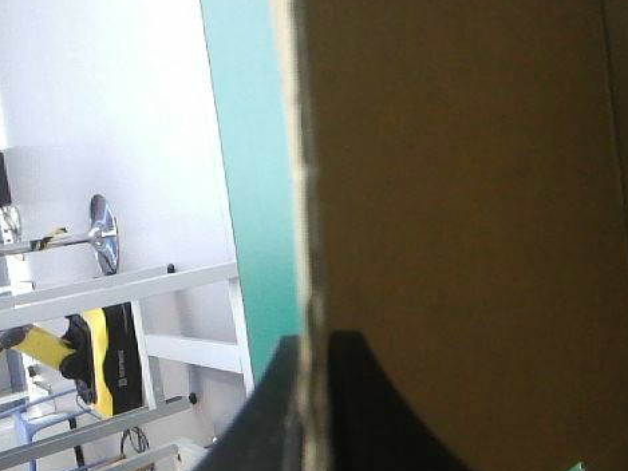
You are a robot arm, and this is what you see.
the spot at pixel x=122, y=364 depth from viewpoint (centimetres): 292.3
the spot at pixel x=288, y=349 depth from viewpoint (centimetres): 10.9
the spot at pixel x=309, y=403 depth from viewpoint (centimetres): 9.5
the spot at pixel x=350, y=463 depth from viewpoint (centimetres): 8.0
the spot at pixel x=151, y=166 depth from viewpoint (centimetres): 266.0
